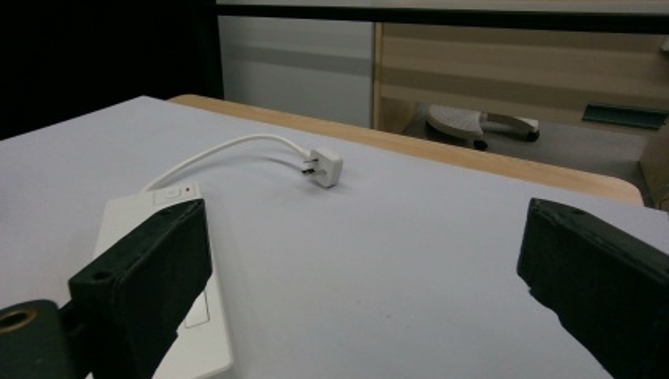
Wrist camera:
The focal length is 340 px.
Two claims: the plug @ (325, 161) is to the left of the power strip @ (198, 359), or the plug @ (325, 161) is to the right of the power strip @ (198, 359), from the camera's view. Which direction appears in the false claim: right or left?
Left
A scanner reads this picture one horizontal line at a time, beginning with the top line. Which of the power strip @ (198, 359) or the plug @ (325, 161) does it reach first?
The plug
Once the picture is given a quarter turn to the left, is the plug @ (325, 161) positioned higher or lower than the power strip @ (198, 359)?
Higher
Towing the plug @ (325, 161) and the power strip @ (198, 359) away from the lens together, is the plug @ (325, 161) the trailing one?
No
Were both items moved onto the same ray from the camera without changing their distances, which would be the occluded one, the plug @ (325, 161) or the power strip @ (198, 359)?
The plug
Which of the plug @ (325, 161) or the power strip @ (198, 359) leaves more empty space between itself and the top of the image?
The power strip
